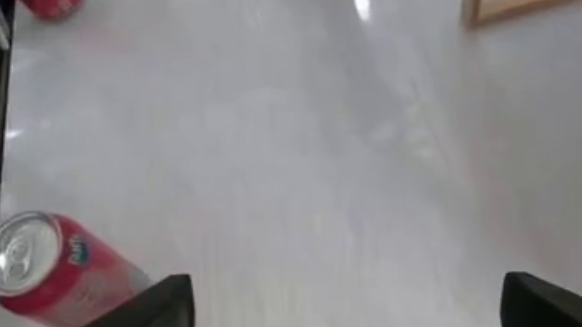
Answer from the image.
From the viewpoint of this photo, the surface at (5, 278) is 30.9 cm away.
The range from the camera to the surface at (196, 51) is 54.9 cm.
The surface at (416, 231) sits 40.2 cm from the camera.
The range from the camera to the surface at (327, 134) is 46.4 cm.
